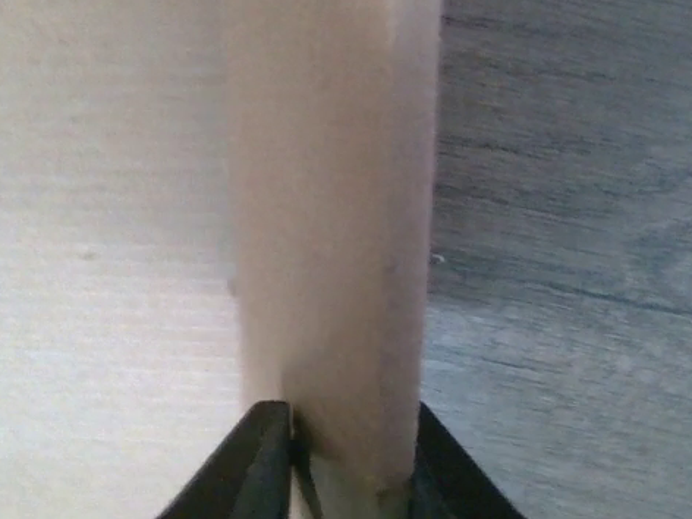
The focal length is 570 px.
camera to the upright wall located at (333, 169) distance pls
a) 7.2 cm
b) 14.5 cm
a
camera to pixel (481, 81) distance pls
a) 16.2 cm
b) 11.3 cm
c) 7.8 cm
b
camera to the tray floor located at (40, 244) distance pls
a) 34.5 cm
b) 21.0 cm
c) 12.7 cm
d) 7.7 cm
c
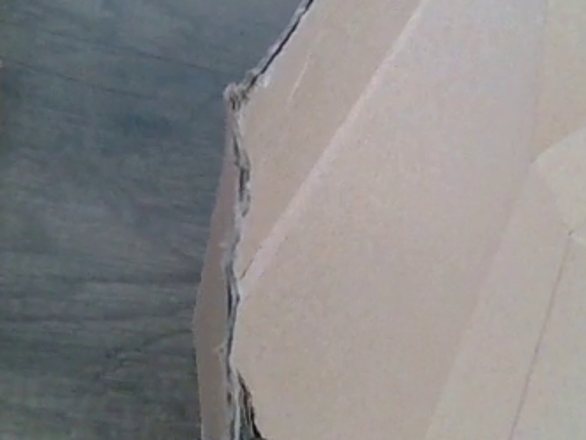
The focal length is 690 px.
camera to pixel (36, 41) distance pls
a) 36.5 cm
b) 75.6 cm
a
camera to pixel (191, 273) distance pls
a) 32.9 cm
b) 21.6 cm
a
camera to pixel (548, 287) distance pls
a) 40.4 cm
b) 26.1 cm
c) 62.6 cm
a
